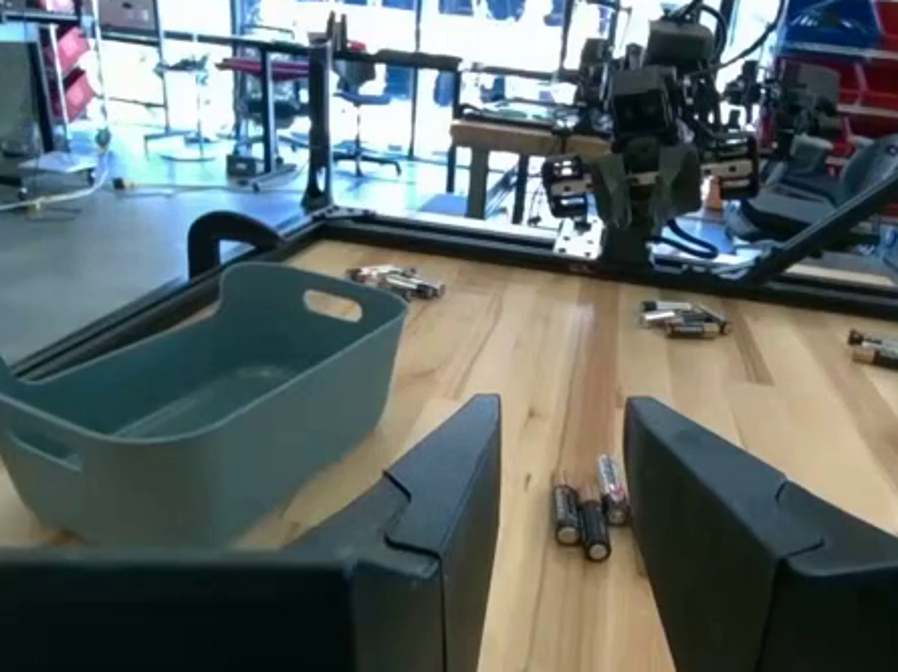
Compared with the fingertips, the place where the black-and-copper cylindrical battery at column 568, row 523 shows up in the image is lower.
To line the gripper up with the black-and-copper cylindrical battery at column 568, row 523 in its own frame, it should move 1.8 cm right and 14.4 cm down.
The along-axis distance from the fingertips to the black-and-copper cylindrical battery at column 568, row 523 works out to 16.2 cm.
